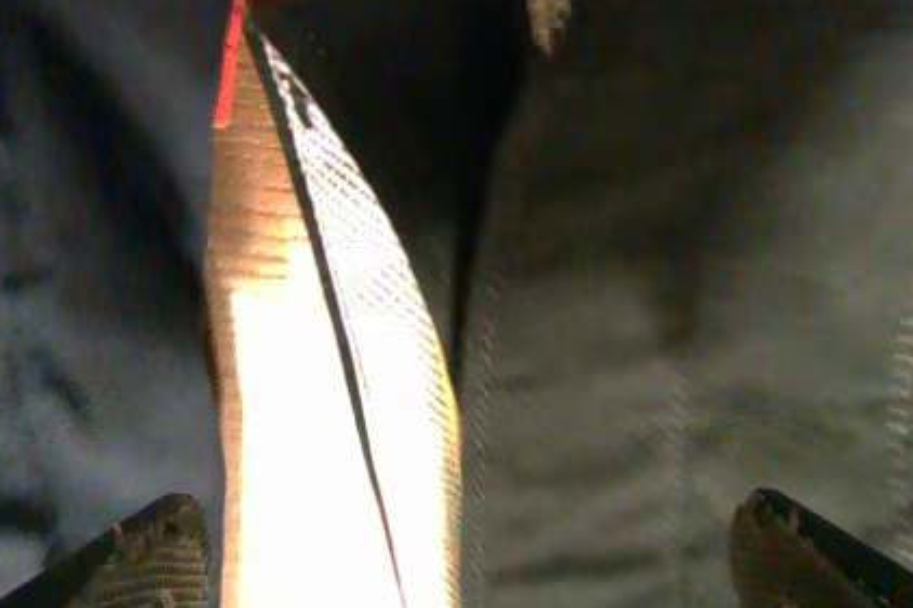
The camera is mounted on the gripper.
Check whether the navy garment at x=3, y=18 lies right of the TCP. No.
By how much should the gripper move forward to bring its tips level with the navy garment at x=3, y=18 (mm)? Roughly 19 mm ahead of the tips.
